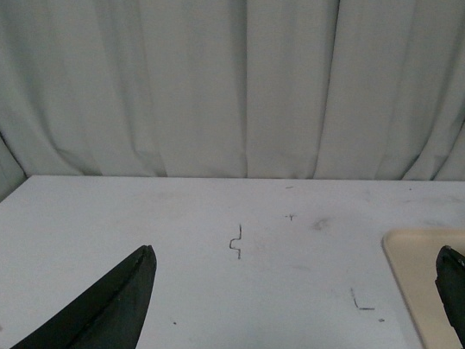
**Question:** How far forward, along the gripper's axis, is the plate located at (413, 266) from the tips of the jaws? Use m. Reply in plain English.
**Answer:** The axial distance from the jaws to the plate located at (413, 266) is 0.24 metres.

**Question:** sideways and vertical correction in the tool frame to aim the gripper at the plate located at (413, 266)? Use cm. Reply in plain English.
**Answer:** Aligning the claw with the plate located at (413, 266) in the tool frame takes 19 centimetres right and 25 centimetres down.

